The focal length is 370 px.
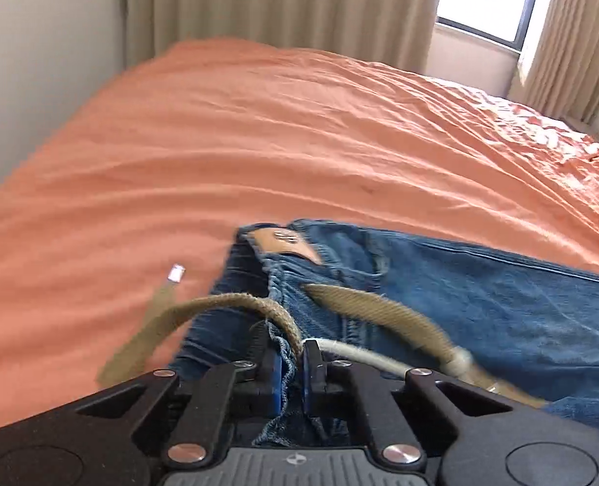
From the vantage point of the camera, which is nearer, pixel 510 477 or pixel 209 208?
pixel 510 477

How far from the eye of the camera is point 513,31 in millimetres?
1564

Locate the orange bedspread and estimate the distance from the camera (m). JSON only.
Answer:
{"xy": [245, 138], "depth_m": 0.515}

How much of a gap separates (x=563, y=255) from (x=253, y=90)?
0.62m

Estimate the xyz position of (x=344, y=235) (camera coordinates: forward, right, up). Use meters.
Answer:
(0.367, 0.045, 0.007)

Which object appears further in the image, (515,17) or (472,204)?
(515,17)

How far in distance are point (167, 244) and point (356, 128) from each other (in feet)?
1.31

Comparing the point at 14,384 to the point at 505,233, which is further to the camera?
the point at 505,233

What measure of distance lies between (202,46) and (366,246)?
0.83 m

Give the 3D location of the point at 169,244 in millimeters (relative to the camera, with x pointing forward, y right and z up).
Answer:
(348, -128, -1)

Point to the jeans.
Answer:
(465, 295)

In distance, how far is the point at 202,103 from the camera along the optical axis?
592 millimetres

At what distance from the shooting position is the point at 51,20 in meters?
0.84

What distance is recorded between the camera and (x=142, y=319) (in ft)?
0.93

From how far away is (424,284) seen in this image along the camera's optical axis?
34.4 cm

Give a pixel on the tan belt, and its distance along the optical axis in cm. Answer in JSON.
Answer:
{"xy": [371, 312], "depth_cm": 25.1}

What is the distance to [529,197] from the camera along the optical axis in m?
0.55

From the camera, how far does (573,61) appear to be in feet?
4.58

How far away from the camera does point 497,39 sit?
1.56 m

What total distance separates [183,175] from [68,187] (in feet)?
0.49
